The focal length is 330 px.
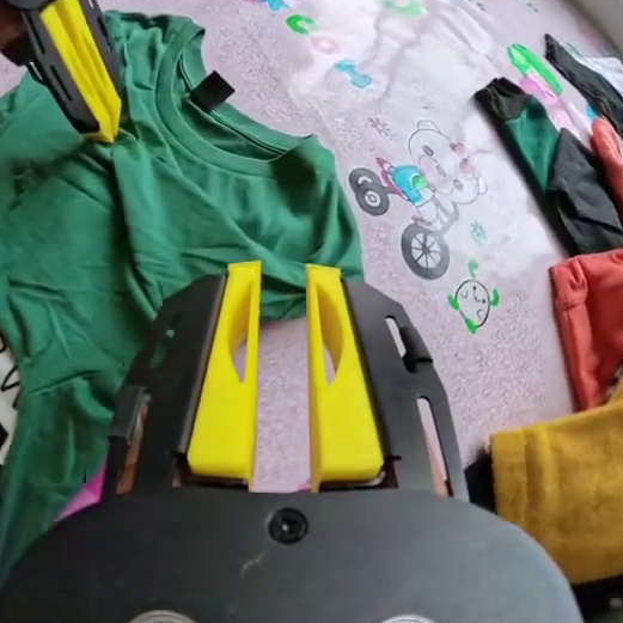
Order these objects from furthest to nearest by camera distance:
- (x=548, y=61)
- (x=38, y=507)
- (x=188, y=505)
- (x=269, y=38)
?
(x=548, y=61) → (x=269, y=38) → (x=38, y=507) → (x=188, y=505)

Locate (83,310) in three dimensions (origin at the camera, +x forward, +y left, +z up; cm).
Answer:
(22.2, 17.7, -0.4)

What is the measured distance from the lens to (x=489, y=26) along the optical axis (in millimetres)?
469

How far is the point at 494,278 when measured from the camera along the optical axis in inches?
14.08

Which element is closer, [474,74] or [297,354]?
[297,354]

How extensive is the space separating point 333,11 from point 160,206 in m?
0.398

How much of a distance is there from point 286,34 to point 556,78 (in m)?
0.621

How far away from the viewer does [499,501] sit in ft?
0.936

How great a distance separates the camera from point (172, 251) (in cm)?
25.5

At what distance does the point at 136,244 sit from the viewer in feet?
0.792

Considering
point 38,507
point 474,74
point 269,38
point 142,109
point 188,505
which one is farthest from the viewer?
point 474,74

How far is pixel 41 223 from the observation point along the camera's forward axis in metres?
0.216

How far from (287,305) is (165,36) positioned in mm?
340

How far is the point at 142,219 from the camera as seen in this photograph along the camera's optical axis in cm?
24.5

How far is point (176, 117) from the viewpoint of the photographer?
276 mm

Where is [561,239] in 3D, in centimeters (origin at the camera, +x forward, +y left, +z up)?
(40.6, -36.8, 9.0)

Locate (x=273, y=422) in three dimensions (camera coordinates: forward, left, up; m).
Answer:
(0.275, 0.031, -0.094)

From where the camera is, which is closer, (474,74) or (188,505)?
(188,505)

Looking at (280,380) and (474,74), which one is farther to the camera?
(474,74)

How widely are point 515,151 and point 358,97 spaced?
0.845 ft

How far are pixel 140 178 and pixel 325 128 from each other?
20.0 centimetres

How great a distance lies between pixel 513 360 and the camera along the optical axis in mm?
352

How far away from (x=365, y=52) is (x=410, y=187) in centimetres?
21.4
